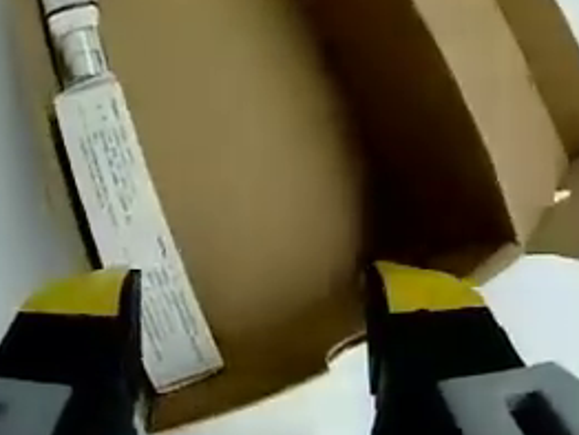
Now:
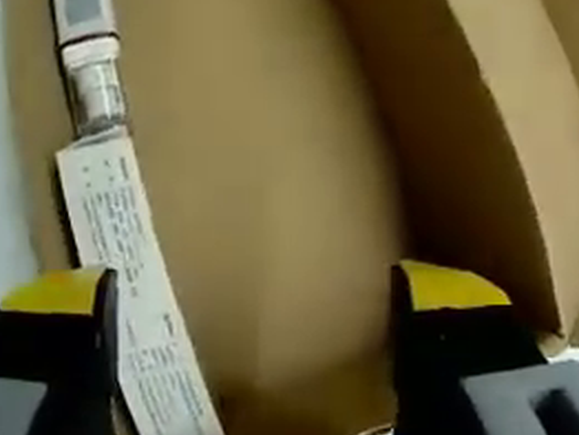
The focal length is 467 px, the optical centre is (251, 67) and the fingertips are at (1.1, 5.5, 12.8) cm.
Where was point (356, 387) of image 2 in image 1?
[336, 307]
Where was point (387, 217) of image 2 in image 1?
[351, 157]
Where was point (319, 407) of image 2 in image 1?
[304, 326]
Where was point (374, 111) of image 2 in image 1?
[332, 67]
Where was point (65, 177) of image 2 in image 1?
[63, 121]
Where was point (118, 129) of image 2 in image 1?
[107, 75]
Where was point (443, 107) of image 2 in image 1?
[394, 58]
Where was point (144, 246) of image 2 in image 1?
[137, 176]
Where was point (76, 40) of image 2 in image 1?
[60, 9]
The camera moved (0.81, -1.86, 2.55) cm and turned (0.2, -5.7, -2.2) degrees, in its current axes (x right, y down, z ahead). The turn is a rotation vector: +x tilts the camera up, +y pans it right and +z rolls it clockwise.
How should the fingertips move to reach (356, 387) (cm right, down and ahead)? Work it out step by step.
Match in image 1: (336, 307)
Lens distortion: too large to triangulate
Depth by eye ≈ 14.9 cm
Right of the camera ≈ 4.2 cm
Down from the camera ≈ 12.7 cm
Offset = (right, down, depth) − fingertips = (4.2, 12.7, 14.9) − (1.1, 5.5, 12.8) = (3.1, 7.2, 2.1) cm
Between the fingers? no
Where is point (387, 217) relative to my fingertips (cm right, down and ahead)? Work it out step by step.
Match in image 1: (351, 157)
Lens distortion: too large to triangulate
Depth by eye ≈ 21.0 cm
Right of the camera ≈ 6.6 cm
Down from the camera ≈ 7.2 cm
Offset = (right, down, depth) − fingertips = (6.6, 7.2, 21.0) − (1.1, 5.5, 12.8) = (5.5, 1.7, 8.2) cm
Between the fingers? no
